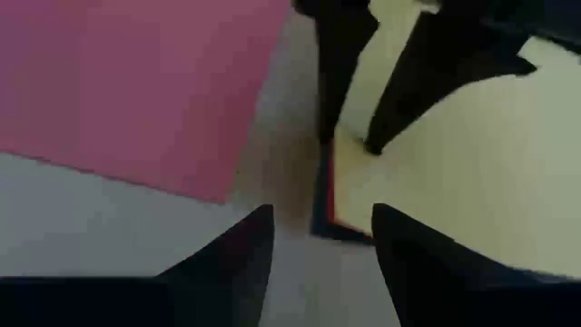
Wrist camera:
Looking at this photo, what's the depth of point (243, 259) in mm?
About 66 millimeters.
Looking at this photo, what's the depth of point (270, 74) in mm?
About 184 millimeters.
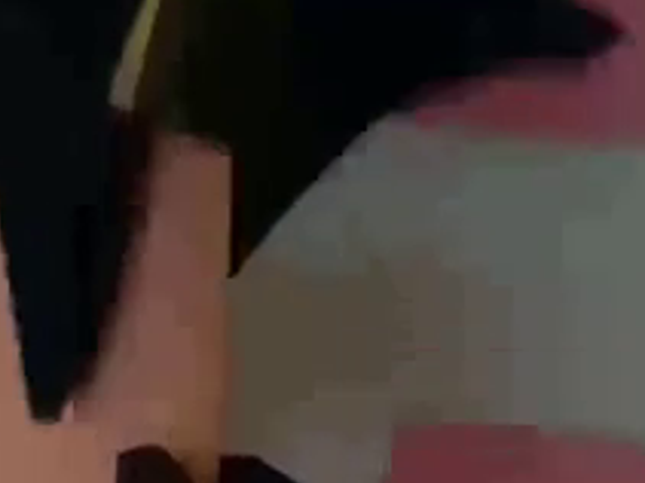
Looking at this photo, what's the depth of point (493, 175) in mm?
About 205 millimeters.
Looking at this photo, what's the depth of point (570, 239) in mm?
About 207 millimeters.
